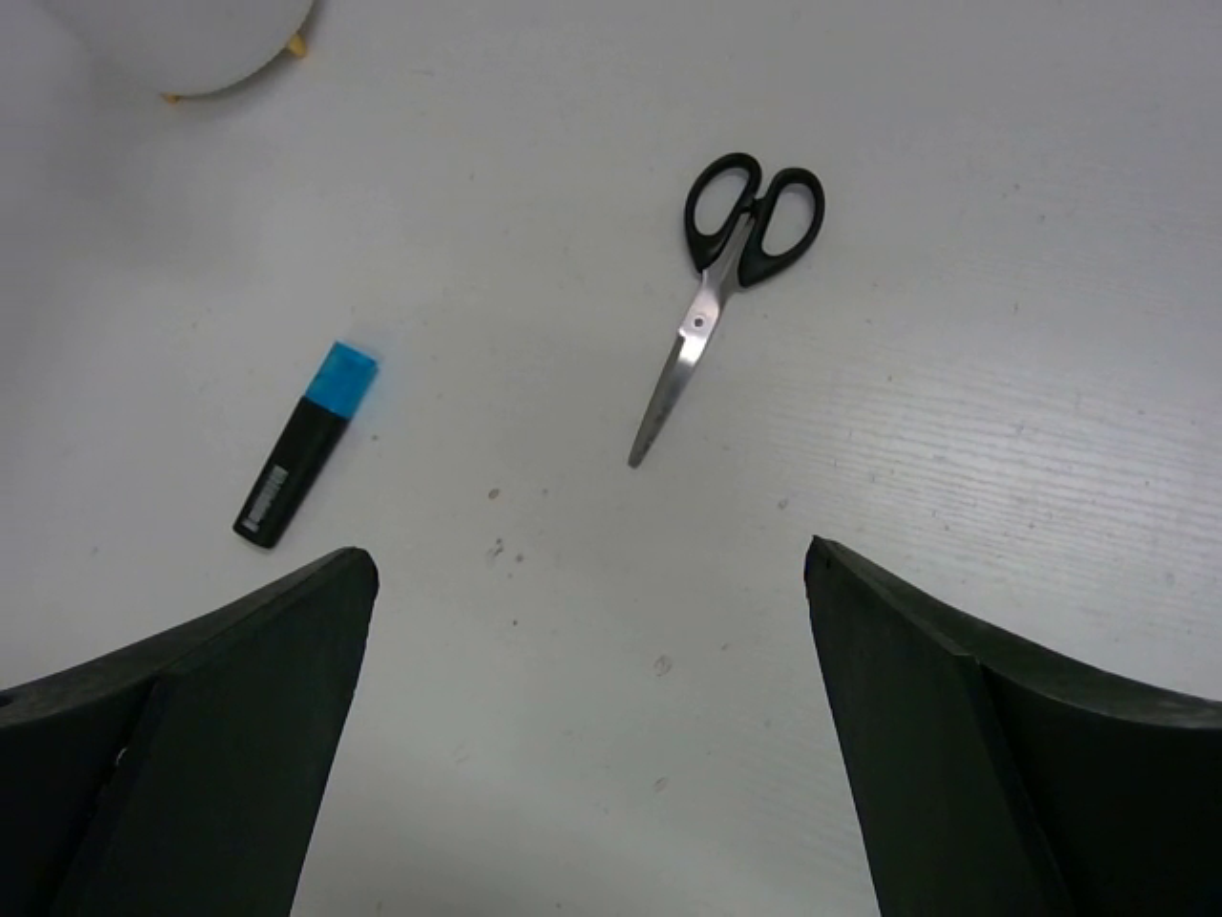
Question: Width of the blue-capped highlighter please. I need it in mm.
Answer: 25 millimeters

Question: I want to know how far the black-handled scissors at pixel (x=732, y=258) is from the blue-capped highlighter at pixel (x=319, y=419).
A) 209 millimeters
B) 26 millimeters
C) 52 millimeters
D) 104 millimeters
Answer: A

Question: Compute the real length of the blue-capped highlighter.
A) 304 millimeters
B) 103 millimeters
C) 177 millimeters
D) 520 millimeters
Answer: B

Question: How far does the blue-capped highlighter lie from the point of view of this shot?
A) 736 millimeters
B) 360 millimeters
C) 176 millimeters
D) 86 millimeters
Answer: B

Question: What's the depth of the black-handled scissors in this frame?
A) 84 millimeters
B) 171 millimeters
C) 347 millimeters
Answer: C

